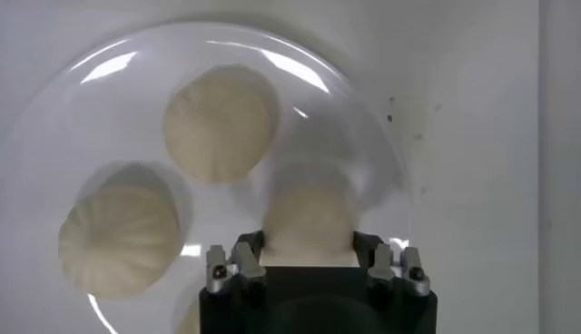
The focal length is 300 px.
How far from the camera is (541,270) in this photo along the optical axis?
0.287 meters

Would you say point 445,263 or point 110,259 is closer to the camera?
point 110,259

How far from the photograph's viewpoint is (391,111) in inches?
10.61

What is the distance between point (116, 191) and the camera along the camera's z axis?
0.232 meters

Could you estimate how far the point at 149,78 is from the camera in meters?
0.235

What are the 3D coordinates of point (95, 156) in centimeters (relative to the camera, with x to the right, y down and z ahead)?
(-15.9, -0.9, 23.7)

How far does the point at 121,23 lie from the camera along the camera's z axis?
0.243 meters

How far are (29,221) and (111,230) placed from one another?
0.073 m

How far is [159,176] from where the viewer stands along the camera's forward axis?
24.5cm

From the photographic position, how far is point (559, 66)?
0.908 feet

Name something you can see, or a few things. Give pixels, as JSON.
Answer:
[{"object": "bun", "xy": [307, 218]}]

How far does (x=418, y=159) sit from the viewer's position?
27.3cm

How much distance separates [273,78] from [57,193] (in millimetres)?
196

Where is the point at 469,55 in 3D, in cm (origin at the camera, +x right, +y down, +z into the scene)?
(16.6, -10.6, 27.8)

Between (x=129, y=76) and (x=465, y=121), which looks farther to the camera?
(x=465, y=121)

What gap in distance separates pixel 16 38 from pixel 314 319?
30.5 centimetres

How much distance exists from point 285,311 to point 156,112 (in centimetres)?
19.0

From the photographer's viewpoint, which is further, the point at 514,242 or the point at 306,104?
the point at 514,242
